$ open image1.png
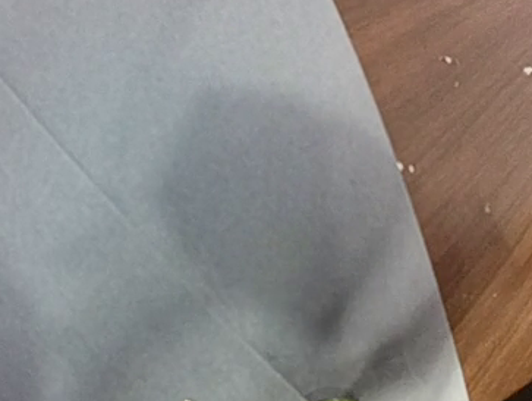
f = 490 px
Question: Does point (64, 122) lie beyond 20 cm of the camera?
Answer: nope

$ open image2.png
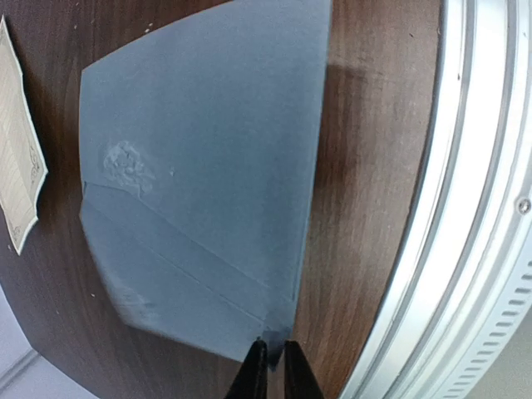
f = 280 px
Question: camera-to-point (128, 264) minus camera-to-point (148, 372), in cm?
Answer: -6.8 cm

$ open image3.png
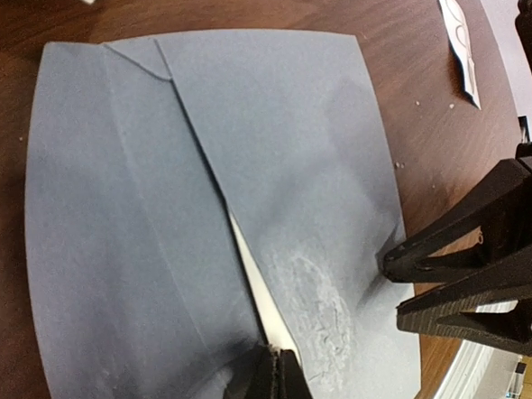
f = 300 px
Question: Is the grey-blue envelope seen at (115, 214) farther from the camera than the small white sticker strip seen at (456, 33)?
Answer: nope

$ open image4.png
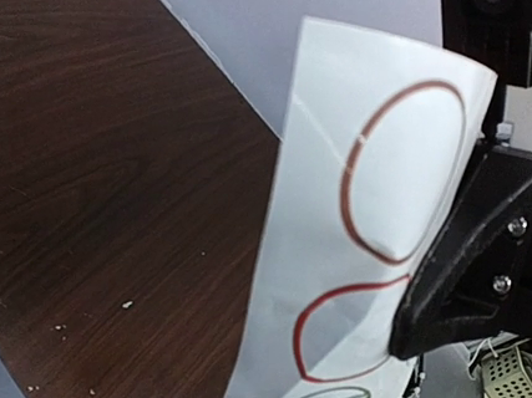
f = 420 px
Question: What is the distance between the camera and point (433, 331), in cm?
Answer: 9.1 cm

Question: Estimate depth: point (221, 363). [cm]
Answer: 33.3 cm

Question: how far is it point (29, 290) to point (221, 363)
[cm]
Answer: 16.6 cm

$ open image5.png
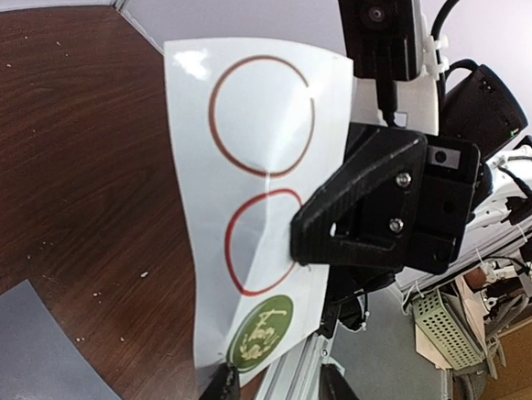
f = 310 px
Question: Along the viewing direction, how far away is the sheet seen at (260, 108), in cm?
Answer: 7.2 cm

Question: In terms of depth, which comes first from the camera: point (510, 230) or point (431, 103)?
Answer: point (431, 103)

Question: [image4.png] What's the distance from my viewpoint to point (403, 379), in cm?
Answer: 10.4 cm

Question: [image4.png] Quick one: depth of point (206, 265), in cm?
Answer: 38.4 cm

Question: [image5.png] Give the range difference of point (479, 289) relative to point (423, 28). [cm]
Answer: 91.1 cm

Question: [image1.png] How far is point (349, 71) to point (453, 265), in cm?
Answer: 6.3 cm

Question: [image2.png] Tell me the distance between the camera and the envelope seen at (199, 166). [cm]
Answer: 17.7 cm

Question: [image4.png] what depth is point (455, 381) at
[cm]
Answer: 57.1 cm

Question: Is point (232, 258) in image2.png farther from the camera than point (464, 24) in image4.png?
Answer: yep

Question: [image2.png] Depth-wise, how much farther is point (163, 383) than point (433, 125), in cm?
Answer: 16.6 cm

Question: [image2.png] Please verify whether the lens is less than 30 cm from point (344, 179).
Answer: yep

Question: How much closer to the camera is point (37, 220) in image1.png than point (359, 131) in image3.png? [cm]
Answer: 4.6 cm

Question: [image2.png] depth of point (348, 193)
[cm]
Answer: 16.0 cm

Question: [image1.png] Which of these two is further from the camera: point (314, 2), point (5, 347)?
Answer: point (314, 2)

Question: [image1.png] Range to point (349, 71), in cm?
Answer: 12.1 cm

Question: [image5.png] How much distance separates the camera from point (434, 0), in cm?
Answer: 41.6 cm

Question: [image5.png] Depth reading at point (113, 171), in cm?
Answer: 35.3 cm

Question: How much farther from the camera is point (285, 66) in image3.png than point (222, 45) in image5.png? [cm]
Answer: 3.8 cm

